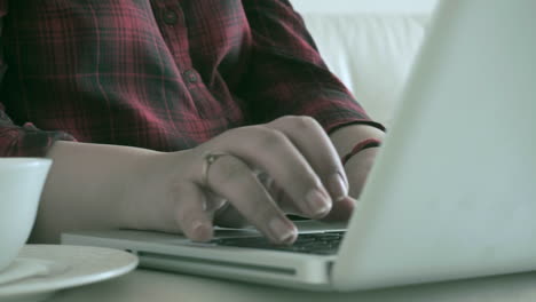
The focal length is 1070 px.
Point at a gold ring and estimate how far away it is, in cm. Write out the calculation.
Pixel: (209, 164)
Endpoints: (202, 182), (215, 152)
Apparent span = √((215 - 202)² + (182 - 152)²) = 33 px
Real span ≈ 2.3 cm
Depth = focal length · real span / apparent span = 1070 · 2.3 / 33 = 74.6 cm
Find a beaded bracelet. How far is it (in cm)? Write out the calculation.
Pixel: (361, 148)
Endpoints: (341, 159), (378, 140)
Apparent span = √((378 - 341)² + (159 - 140)²) = 42 px
Real span ≈ 4.2 cm
Depth = focal length · real span / apparent span = 1070 · 4.2 / 42 = 107.0 cm
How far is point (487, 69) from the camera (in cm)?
56.1
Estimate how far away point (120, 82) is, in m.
1.134
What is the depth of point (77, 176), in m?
0.891
